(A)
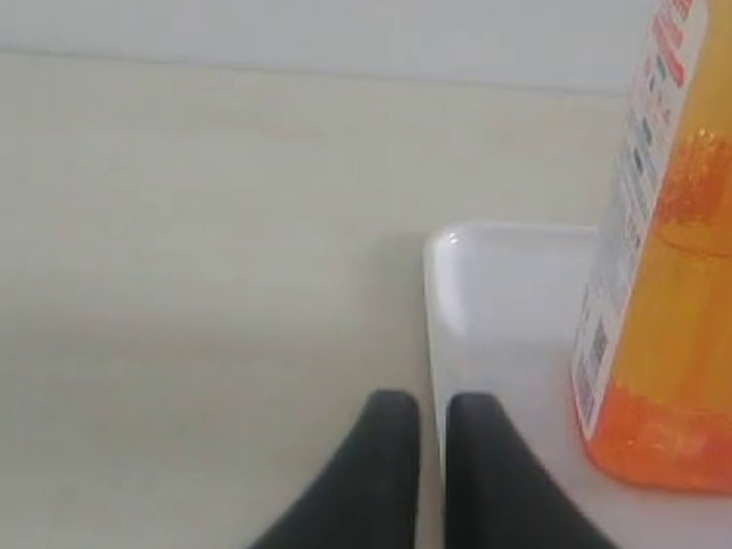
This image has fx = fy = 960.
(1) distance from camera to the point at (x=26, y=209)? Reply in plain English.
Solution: Roughly 52.2 cm from the viewpoint.
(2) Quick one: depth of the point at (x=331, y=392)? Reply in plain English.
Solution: About 41.0 cm.
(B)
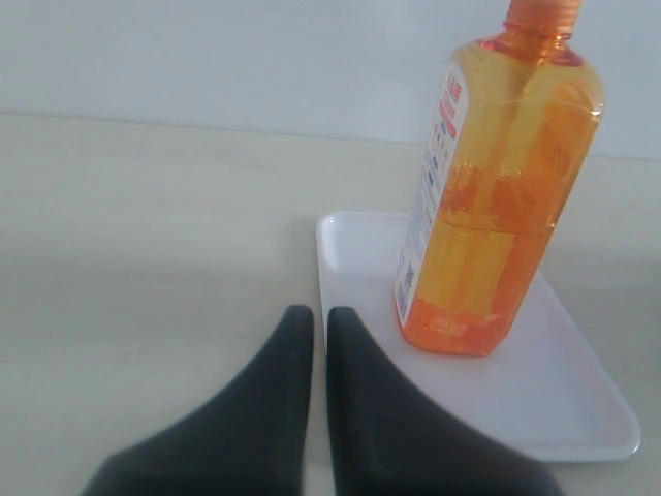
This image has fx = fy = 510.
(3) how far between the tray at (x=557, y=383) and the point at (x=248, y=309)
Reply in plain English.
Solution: Around 23.0 cm.
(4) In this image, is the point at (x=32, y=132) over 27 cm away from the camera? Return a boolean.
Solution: True
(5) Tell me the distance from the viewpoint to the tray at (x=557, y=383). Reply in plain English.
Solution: Depth: 36.0 cm.
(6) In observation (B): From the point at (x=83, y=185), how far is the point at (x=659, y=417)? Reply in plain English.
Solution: 53.9 cm
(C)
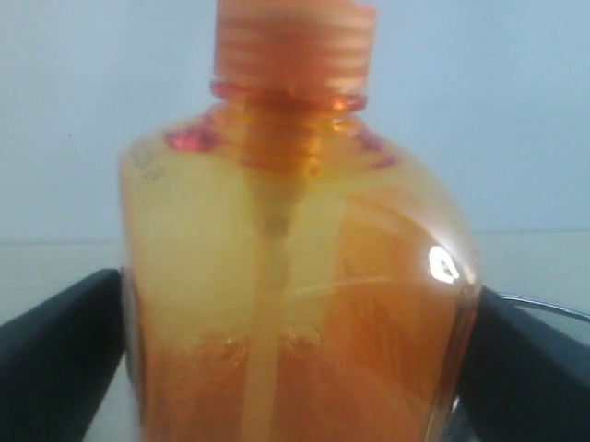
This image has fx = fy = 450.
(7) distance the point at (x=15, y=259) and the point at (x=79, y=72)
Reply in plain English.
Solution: Estimated: 19.0 cm.
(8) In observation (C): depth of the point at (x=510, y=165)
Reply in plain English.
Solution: Approximately 55.3 cm.
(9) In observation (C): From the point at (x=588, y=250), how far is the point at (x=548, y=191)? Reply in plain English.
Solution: The distance is about 8.5 cm.
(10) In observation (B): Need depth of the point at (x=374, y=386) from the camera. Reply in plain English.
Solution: 8.6 cm or so.
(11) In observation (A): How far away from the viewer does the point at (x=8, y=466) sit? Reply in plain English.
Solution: Somewhere near 37.2 cm.
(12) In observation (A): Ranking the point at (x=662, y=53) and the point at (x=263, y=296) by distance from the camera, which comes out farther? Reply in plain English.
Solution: The point at (x=263, y=296) lies farther out.
